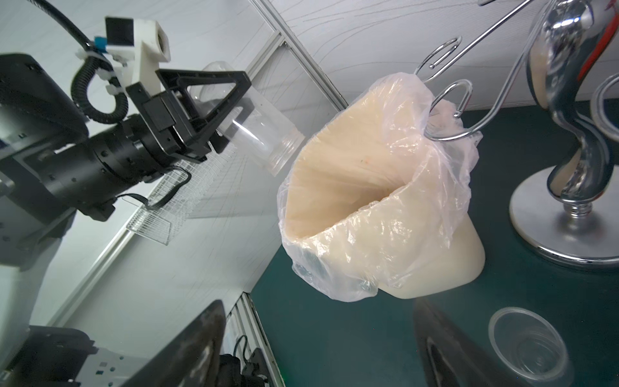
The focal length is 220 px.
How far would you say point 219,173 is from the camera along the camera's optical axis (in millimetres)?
647

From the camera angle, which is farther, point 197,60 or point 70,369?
point 197,60

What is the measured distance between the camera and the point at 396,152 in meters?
0.234

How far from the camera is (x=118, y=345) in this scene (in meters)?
0.592

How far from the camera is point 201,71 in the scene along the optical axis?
0.215 meters

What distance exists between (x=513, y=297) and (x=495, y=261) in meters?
0.051

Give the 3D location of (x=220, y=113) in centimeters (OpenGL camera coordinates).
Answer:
(-9.7, 6.9, -21.6)

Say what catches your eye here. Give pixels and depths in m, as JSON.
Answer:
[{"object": "wide jar", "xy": [264, 137], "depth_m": 0.256}]

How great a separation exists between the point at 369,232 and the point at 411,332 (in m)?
0.263

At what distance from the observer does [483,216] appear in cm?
38.6

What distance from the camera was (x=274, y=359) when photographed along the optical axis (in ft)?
1.685

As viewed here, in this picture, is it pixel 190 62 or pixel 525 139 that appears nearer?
pixel 525 139

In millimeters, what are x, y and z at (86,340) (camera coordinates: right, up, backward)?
(-335, -205, -314)

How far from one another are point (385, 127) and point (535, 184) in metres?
0.291

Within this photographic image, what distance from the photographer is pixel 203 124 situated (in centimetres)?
21.1

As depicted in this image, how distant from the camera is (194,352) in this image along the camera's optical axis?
7.8 centimetres

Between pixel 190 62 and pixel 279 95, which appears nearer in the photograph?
pixel 190 62

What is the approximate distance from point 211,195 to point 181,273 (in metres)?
0.233
